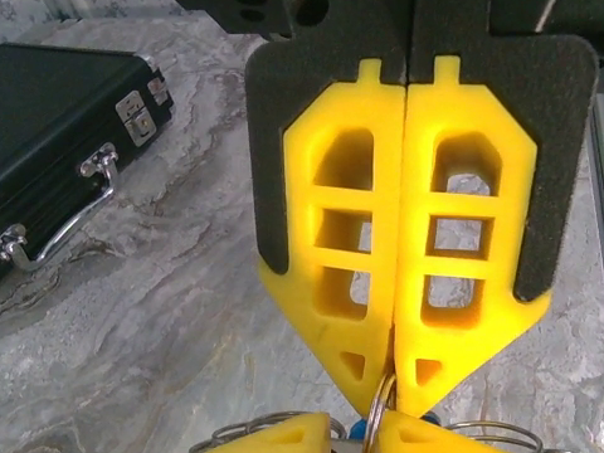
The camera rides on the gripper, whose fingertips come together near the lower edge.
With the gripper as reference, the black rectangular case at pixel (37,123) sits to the left.
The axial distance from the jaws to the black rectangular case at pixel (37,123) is 11.8 in.
